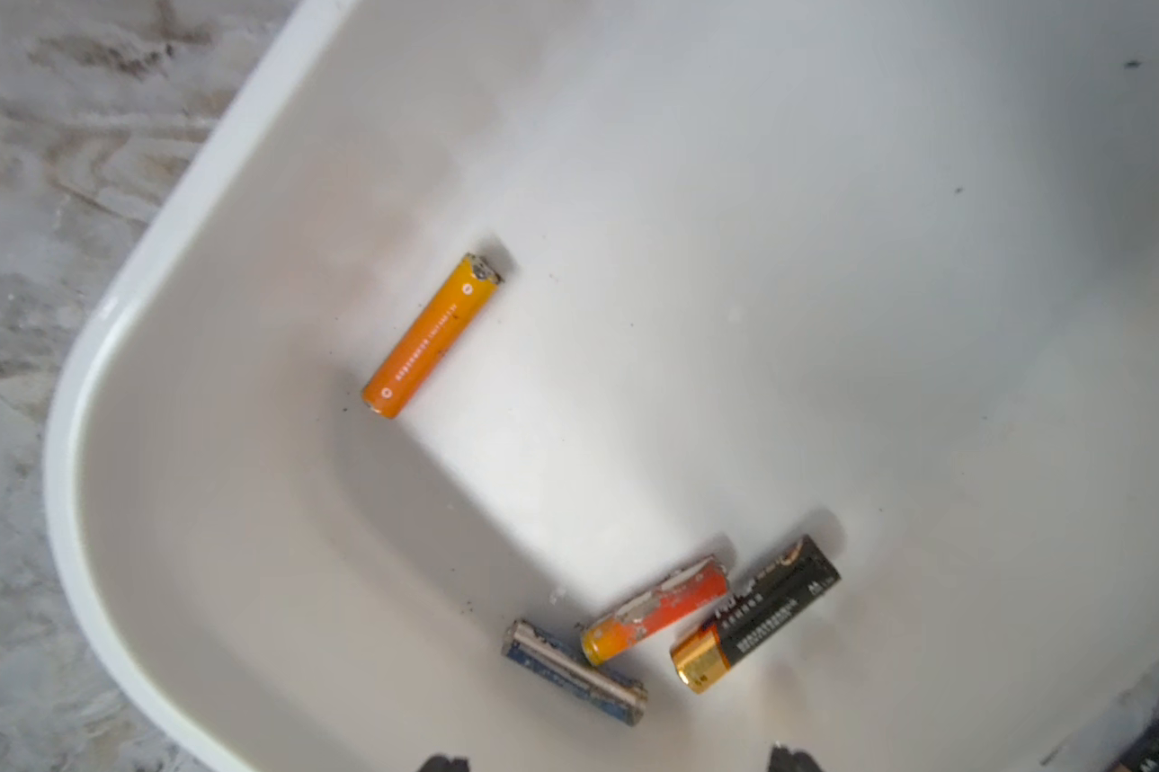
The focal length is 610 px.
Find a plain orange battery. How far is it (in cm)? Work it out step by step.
Pixel: (475, 280)
Opposite edges: (374, 411), (487, 263)
Size in the image = sqrt((487 - 374)**2 + (411 - 263)**2) = 186 px
Actual size ~ 4.5 cm
Distance from the camera = focal length * actual size / size in the image = 610 * 4.5 / 186 = 14.8 cm
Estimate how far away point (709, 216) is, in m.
0.148
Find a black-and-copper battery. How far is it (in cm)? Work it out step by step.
Pixel: (798, 576)
Opposite edges: (678, 674), (824, 555)
Size in the image = sqrt((824 - 678)**2 + (674 - 555)**2) = 188 px
Actual size ~ 4.9 cm
Distance from the camera = focal length * actual size / size in the image = 610 * 4.9 / 188 = 15.9 cm
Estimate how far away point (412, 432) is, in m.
0.159
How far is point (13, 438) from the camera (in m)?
0.160
